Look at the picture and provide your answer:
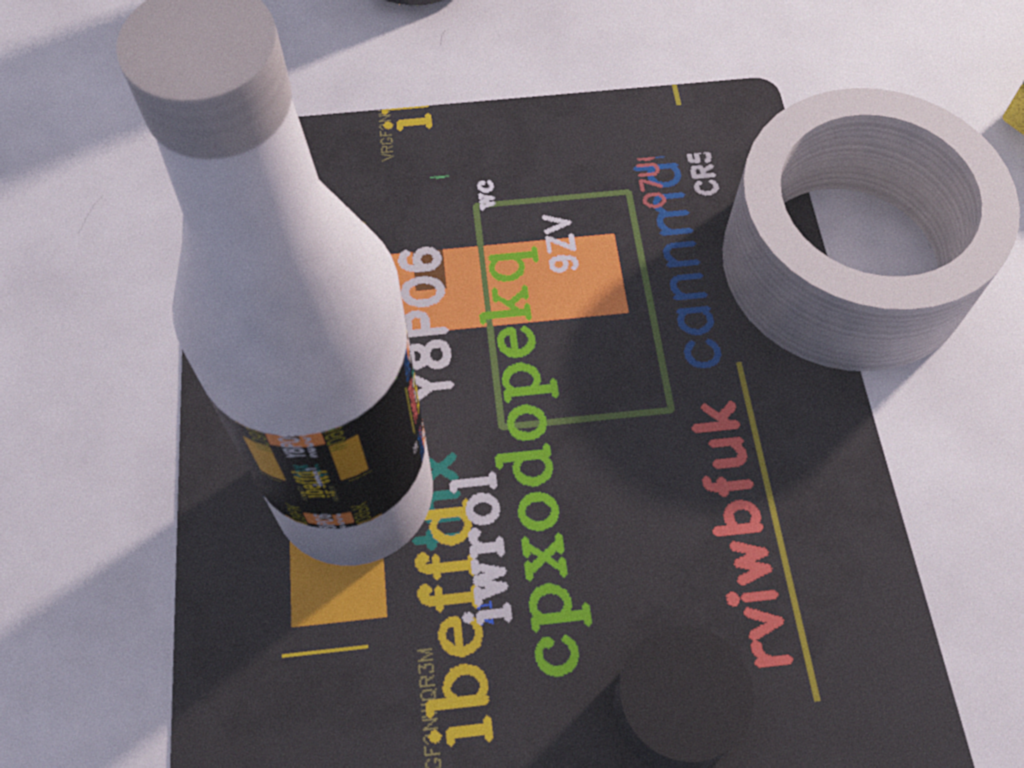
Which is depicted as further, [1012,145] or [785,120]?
[1012,145]

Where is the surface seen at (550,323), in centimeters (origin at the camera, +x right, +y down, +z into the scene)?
(1.6, -2.5, 44.7)

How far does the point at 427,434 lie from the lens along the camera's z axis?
0.424m

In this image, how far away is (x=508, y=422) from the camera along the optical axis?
0.426 meters

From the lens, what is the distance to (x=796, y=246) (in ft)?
1.332

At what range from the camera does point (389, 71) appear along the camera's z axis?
509mm

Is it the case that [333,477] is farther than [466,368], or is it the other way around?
[466,368]

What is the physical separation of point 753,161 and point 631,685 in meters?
0.204

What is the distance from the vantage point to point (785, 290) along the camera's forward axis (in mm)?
413

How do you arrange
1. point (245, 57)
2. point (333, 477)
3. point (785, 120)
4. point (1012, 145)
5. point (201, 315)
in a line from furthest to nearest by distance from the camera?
point (1012, 145), point (785, 120), point (333, 477), point (201, 315), point (245, 57)

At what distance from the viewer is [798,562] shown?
1.315 ft

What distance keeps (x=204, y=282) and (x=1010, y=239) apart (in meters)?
0.299

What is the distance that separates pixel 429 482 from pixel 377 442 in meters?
0.082

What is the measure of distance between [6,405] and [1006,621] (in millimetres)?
385

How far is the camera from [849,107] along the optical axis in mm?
436

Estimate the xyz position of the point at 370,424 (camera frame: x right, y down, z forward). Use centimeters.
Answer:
(-4.0, 1.1, 30.9)

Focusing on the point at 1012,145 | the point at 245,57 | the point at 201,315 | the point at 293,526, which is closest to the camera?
the point at 245,57

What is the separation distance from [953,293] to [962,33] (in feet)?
0.620

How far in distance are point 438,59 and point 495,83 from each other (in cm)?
3.0

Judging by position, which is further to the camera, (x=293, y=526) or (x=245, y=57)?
(x=293, y=526)

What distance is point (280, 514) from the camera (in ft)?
1.215

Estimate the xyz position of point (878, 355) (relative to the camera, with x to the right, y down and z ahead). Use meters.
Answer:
(0.142, -0.011, 0.425)

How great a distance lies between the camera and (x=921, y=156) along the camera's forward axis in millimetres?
443
